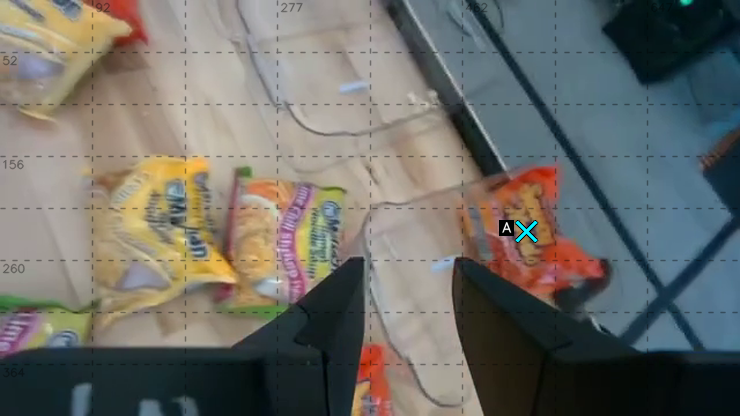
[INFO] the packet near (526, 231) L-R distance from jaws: 6.0 inches right
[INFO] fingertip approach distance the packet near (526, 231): 10.9 inches
